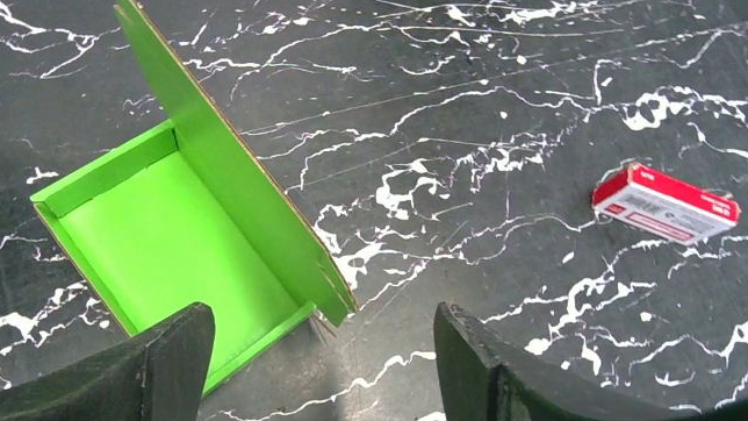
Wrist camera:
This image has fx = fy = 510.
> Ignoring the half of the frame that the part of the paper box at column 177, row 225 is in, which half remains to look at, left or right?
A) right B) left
A
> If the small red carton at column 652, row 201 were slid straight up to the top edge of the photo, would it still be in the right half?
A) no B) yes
B
